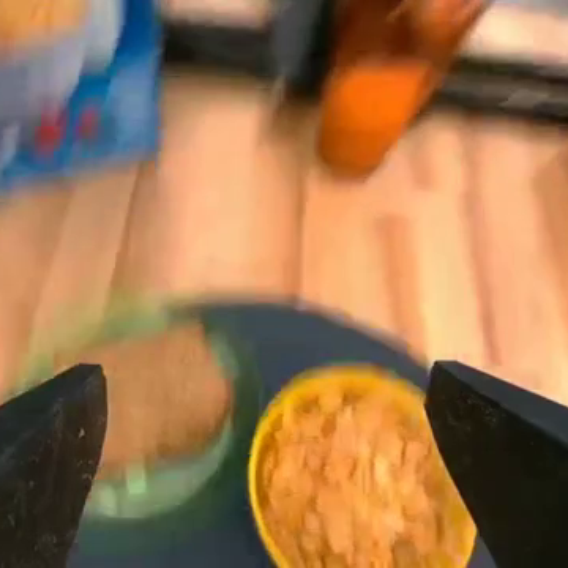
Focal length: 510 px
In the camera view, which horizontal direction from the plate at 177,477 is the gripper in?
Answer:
right
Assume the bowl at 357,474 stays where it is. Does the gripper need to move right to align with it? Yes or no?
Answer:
yes
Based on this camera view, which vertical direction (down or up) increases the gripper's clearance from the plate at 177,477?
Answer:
up
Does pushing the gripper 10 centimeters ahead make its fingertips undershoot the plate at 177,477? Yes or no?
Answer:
yes
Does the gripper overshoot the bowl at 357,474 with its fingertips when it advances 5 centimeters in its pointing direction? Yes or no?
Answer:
no
